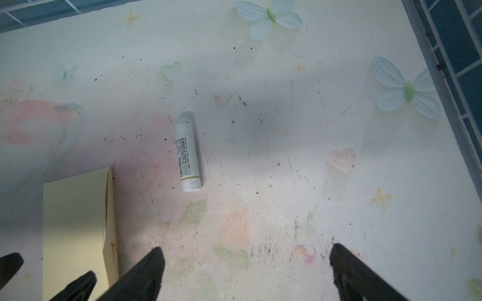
> Asked to hand over the left-hand one of the two as seen in the picture, which would you give, the small white glue stick @ (188, 153) or the metal rail @ (440, 79)?
the small white glue stick
> With x increasing rightward, is the step dx from the metal rail @ (440, 79) to the image centre positive?
no
